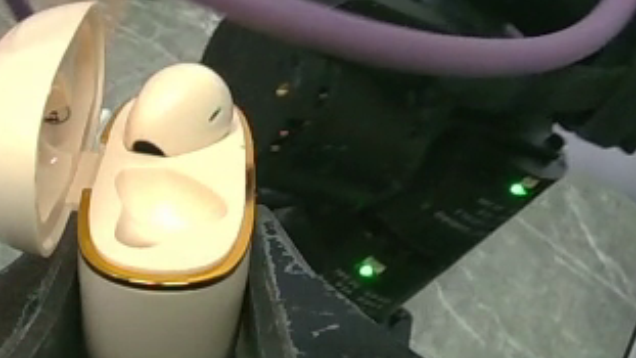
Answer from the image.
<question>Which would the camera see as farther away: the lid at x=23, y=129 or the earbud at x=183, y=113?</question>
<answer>earbud</answer>
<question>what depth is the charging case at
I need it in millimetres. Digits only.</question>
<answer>105</answer>
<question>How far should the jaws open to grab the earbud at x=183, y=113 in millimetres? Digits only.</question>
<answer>15</answer>
